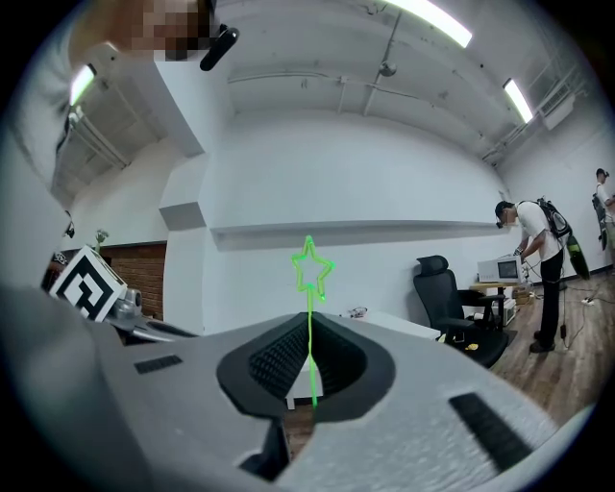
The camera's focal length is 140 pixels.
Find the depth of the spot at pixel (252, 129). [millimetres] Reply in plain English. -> Measured from the camera, the spot at pixel (252, 129) is 1376 mm away.
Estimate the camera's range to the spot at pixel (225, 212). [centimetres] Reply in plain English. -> Looking through the camera, the spot at pixel (225, 212) is about 106 cm away.
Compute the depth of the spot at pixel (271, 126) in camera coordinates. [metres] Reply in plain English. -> The depth of the spot at pixel (271, 126) is 1.40 m.
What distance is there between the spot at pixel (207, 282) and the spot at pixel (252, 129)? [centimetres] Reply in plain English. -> The spot at pixel (207, 282) and the spot at pixel (252, 129) sit about 169 cm from each other.
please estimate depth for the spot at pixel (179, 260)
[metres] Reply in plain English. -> In camera coordinates, the spot at pixel (179, 260) has a depth of 0.89 m.
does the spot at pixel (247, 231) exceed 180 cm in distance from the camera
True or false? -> False
